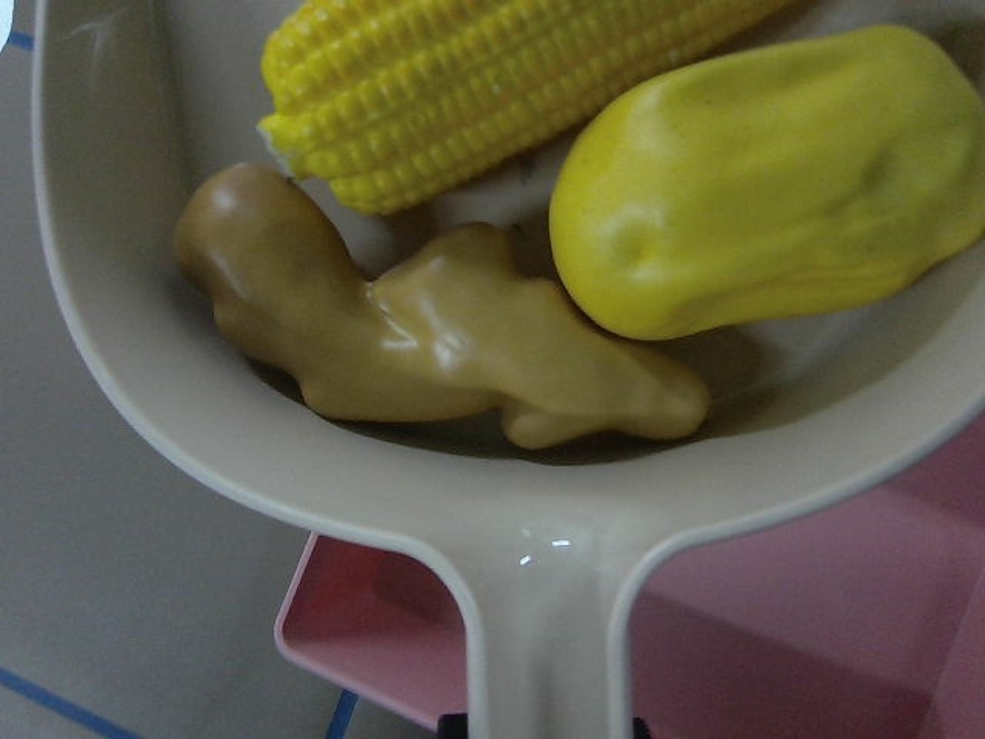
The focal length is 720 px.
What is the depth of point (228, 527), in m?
0.44
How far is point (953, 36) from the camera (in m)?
0.16
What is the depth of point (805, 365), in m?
0.16
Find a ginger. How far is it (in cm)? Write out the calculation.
Position in the image: (453, 334)
Opposite edges: (177, 261), (709, 399)
Apparent size = √((709 − 177)² + (399 − 261)²) = 550 px
Actual size ≈ 12.9 cm
Depth = focal length × actual size / apparent size = 720 × 12.9 / 550 = 16.9 cm
